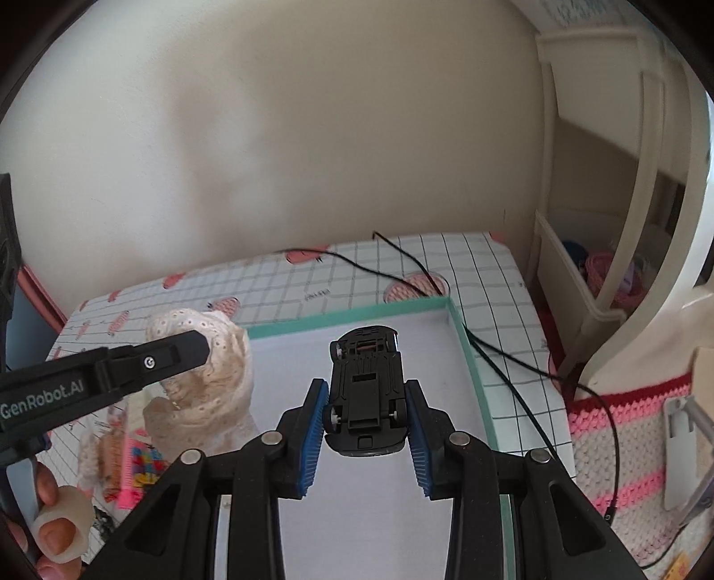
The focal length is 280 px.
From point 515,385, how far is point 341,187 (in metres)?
0.349

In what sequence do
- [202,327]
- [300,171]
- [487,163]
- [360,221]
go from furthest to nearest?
1. [360,221]
2. [300,171]
3. [487,163]
4. [202,327]

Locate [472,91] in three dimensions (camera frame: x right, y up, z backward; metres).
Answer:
(0.142, 0.287, -0.243)

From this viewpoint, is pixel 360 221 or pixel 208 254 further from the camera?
pixel 208 254

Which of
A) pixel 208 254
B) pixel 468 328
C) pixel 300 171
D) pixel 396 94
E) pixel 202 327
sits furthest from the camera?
pixel 208 254

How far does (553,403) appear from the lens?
17.6cm

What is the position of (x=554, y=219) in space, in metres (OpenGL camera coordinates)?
(0.297, 0.147, -0.330)

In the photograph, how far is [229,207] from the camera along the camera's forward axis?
41.6 cm

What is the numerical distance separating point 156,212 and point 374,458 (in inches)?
23.02

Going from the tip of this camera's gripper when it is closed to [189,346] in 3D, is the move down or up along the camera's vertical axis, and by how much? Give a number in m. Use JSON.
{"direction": "up", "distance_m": 0.021}

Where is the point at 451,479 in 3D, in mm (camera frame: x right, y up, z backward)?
(26, -48, -67)

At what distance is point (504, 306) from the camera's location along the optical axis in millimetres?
252

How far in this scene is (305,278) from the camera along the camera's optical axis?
346 mm

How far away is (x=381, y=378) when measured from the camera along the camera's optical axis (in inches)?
4.68

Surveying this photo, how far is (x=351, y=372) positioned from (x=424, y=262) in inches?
9.00

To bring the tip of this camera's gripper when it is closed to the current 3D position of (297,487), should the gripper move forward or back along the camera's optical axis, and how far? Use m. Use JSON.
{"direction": "back", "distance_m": 0.063}

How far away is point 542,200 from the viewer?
0.319 metres

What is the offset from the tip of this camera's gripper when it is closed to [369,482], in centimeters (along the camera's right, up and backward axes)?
(0.4, -8.5, -4.2)

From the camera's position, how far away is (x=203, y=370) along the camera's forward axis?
0.121 m

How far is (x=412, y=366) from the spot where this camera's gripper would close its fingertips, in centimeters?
10.8

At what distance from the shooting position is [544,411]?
0.575 feet

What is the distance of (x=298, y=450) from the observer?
0.075m

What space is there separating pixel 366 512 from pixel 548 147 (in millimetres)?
454

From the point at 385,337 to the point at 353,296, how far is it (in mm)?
171

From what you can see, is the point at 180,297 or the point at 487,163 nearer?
the point at 487,163

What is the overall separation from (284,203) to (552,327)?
48.0 centimetres
